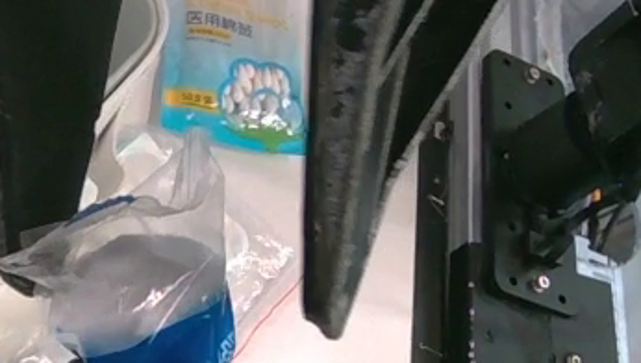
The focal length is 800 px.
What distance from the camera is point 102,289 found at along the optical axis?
0.122m

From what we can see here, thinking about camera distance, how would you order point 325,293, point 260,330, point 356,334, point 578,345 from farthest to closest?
point 578,345 → point 356,334 → point 260,330 → point 325,293

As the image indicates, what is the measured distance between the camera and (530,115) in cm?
61.8

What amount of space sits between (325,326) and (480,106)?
493 millimetres

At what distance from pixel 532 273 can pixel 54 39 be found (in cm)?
45.7

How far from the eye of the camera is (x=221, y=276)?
5.20 inches

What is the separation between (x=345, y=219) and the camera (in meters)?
0.114

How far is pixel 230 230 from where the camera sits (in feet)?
1.462

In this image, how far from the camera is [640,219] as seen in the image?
2.109ft

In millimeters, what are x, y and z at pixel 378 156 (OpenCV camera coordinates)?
(8, -3, 121)

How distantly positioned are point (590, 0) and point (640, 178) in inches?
10.73

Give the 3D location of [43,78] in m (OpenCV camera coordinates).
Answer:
(-0.046, -0.017, 0.130)

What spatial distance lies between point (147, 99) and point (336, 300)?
1.195 ft

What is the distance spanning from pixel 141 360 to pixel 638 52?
0.422 m

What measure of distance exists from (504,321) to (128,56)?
0.934 feet

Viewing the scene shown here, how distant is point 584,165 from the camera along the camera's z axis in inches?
20.86

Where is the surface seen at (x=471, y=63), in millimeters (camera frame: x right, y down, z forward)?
(104, -82, 623)

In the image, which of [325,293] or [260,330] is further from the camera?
[260,330]

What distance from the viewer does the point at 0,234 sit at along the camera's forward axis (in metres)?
0.123

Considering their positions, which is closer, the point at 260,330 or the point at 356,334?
the point at 260,330

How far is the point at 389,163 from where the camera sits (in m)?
0.135

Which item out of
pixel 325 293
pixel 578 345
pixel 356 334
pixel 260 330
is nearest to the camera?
pixel 325 293
